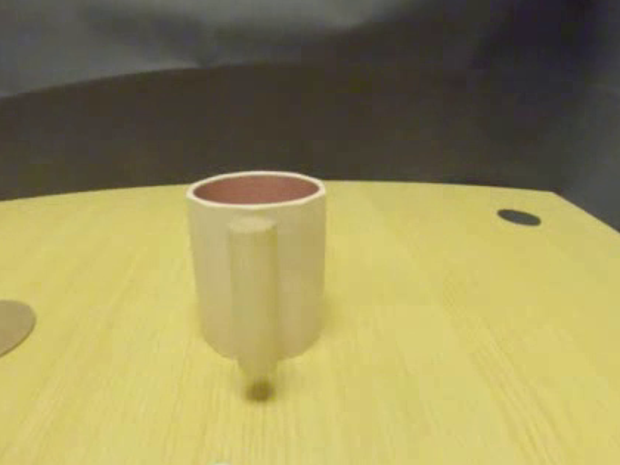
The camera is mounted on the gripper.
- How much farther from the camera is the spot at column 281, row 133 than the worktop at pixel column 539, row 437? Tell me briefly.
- The spot at column 281, row 133 sits 0.442 m further back.
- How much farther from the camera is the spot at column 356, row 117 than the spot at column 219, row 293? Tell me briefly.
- The spot at column 356, row 117 sits 0.390 m further back.
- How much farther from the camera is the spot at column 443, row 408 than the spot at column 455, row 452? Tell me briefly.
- The spot at column 443, row 408 sits 0.031 m further back.
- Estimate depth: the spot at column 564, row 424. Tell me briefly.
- Somewhere near 0.200 m.
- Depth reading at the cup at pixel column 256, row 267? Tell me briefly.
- About 0.198 m.
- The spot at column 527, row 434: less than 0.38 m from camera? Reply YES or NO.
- YES
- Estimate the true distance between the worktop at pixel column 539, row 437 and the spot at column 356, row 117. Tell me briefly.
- Just about 0.522 m.
